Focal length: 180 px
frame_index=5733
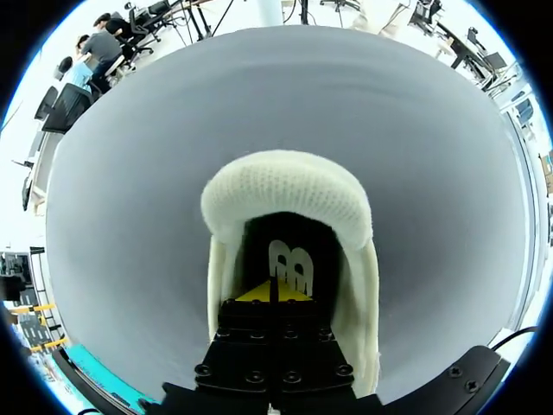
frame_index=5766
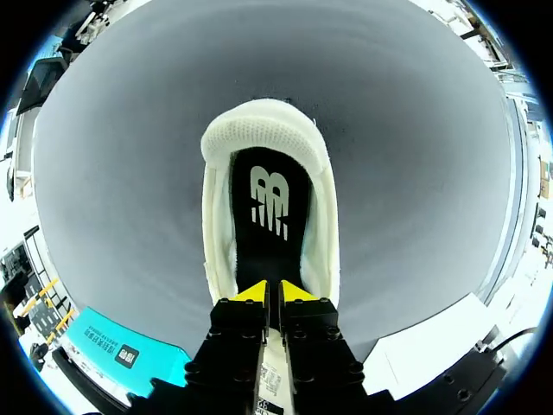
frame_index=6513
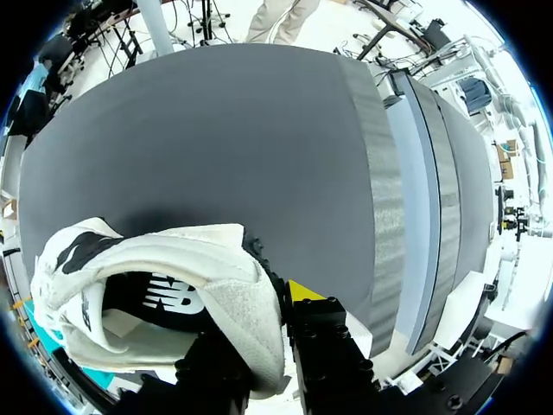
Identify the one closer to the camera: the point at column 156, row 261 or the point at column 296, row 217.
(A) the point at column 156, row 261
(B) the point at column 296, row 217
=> (A) the point at column 156, row 261
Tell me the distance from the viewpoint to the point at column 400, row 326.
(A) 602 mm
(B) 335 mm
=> (A) 602 mm
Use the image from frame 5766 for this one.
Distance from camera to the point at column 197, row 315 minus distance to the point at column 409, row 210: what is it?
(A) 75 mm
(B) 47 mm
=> (B) 47 mm
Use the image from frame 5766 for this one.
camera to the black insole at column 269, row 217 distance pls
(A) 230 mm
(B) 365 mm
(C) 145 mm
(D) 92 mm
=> (C) 145 mm
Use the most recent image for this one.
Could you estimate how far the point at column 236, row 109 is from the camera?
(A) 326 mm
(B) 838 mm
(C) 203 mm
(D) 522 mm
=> (A) 326 mm
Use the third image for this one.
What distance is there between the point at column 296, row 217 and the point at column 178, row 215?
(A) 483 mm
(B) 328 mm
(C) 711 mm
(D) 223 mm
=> (D) 223 mm
